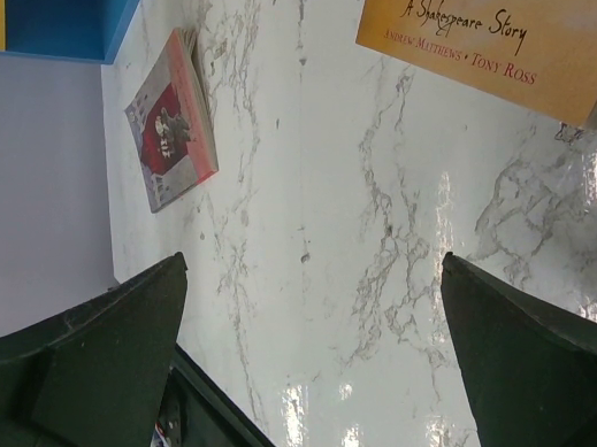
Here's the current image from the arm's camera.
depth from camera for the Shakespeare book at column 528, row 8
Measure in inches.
The depth is 5.1 in.
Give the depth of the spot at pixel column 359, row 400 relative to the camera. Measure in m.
Roughly 0.251 m.
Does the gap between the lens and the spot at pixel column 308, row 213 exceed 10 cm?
Yes
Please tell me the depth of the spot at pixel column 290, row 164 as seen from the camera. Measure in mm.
Maybe 285 mm.
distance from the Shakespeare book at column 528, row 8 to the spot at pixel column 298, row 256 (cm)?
Looks like 19.3 cm.
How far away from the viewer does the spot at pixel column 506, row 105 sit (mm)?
Looks like 158 mm.
